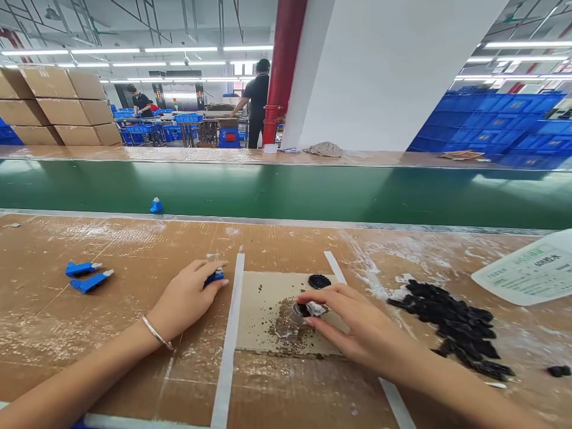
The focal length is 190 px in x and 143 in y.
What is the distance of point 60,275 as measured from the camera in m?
0.247

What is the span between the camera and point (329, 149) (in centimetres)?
121.5

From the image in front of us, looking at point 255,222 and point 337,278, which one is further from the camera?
point 255,222

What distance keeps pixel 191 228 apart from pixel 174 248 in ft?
0.271

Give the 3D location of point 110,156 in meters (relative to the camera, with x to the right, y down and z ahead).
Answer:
(-0.971, -0.440, 0.865)

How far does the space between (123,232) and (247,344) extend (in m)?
0.393

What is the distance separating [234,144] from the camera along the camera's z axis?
3.141 m

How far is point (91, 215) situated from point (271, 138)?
173.9 centimetres

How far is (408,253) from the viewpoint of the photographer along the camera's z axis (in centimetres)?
47.4

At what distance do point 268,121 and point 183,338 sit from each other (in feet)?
6.586

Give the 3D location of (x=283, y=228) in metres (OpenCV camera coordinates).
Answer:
(-0.008, 0.045, 0.481)

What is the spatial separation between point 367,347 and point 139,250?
1.310 feet

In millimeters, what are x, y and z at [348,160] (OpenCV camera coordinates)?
(335, -406, 1237)

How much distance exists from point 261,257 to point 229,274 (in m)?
0.078

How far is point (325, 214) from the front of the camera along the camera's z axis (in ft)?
6.142

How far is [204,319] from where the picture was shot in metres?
0.249

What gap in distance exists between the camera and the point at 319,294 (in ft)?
0.742

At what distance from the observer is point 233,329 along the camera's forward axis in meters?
0.245

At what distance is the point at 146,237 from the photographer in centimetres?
36.6
